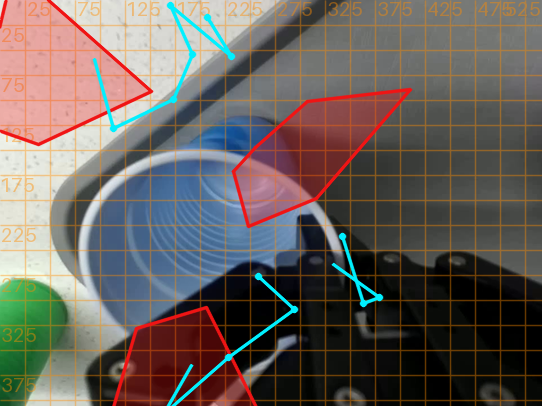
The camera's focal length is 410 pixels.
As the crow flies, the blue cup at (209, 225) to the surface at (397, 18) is 0.148 meters.
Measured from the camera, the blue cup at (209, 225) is 0.224 meters away.
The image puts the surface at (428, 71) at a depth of 0.231 meters.
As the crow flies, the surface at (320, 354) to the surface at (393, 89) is 0.189 meters.
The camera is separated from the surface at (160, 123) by 0.232 meters.
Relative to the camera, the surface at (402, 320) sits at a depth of 0.107 meters.
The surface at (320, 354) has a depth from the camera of 0.081 meters.
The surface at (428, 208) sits 0.268 meters from the camera.
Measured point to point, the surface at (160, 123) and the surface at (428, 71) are 0.152 meters apart.
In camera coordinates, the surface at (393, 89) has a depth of 0.235 meters.
